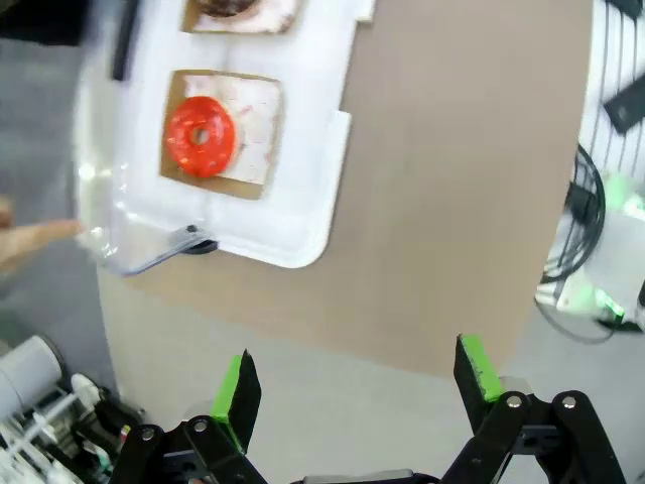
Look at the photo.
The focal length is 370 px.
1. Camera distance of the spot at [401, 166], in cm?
The distance between the lens and the spot at [401, 166] is 37.5 cm.
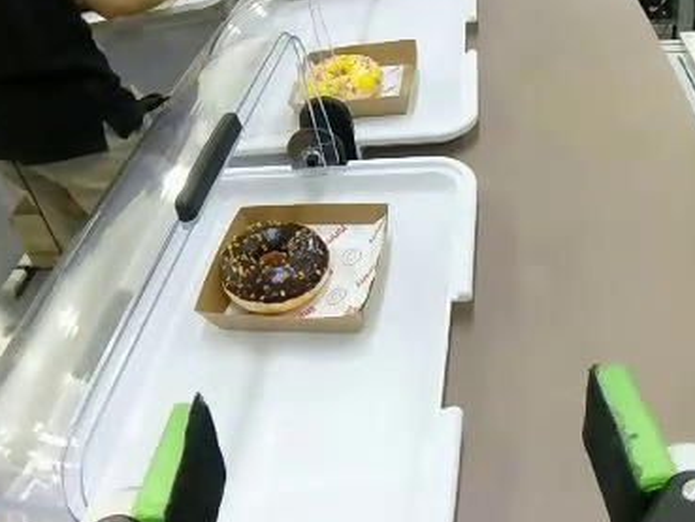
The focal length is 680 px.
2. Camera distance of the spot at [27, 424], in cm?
The distance between the lens and the spot at [27, 424] is 30.1 cm.
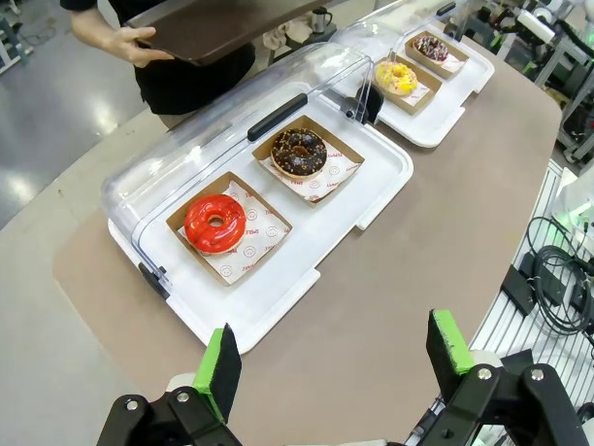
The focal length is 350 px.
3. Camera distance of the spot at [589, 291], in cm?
The distance between the lens and the spot at [589, 291] is 66.9 cm.
